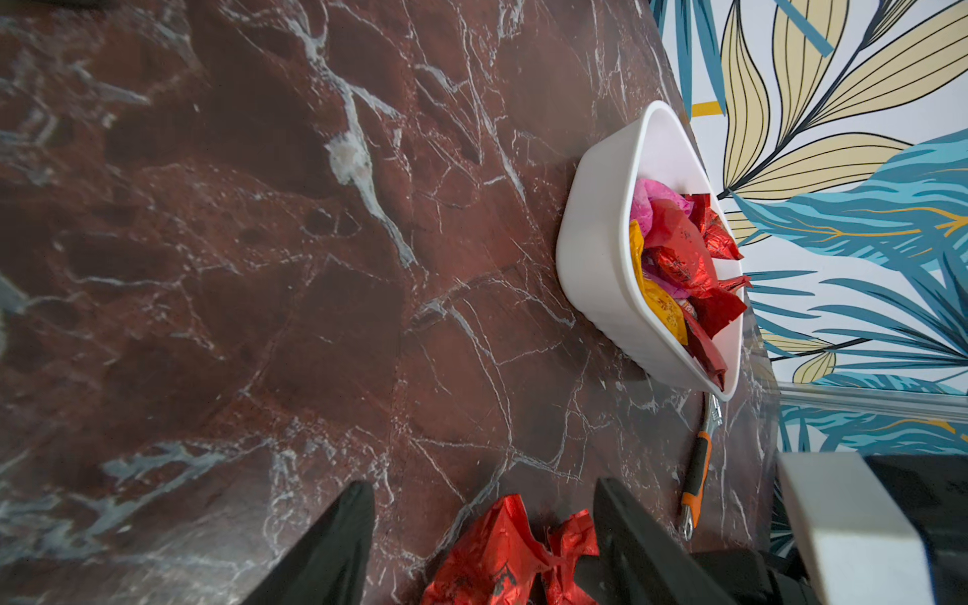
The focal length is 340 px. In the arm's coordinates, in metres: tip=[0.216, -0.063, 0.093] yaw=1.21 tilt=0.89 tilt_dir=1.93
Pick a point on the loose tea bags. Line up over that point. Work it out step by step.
Loose tea bags: at (502, 556)
Spot straight below the gripper: (358, 427)
Error right in the picture ≈ 0.053 m
Error up in the picture ≈ -0.059 m
Picture right, in the arm's axes = (cos(yaw), sin(yaw)) = (cos(1.21), sin(1.21)) = (0.353, 0.936)
Picture up, in the arm's axes = (-sin(yaw), cos(yaw)) = (-0.936, 0.353)
Move = error right × picture right + error up × picture up = 0.053 × (0.353, 0.936) + (-0.059) × (-0.936, 0.353) = (0.074, 0.029) m
Target = tip + move = (0.216, -0.063) + (0.074, 0.029) = (0.290, -0.034) m
Length of the move = √(0.074² + 0.029²) = 0.079 m
Lined up before the move (within 0.02 m)? 0.079 ≥ 0.02, so no
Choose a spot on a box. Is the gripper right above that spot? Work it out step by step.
Box: at (592, 251)
Spot straight below the gripper: (358, 427)
Error right in the picture ≈ 0.135 m
Error up in the picture ≈ 0.088 m
Picture right, in the arm's axes = (cos(yaw), sin(yaw)) = (cos(1.21), sin(1.21)) = (0.353, 0.936)
Picture up, in the arm's axes = (-sin(yaw), cos(yaw)) = (-0.936, 0.353)
Move = error right × picture right + error up × picture up = 0.135 × (0.353, 0.936) + 0.088 × (-0.936, 0.353) = (-0.035, 0.157) m
Target = tip + move = (0.216, -0.063) + (-0.035, 0.157) = (0.181, 0.094) m
Length of the move = √((-0.035)² + 0.157²) = 0.161 m
Lined up (within 0.02 m)? 0.161 ≥ 0.02, so no
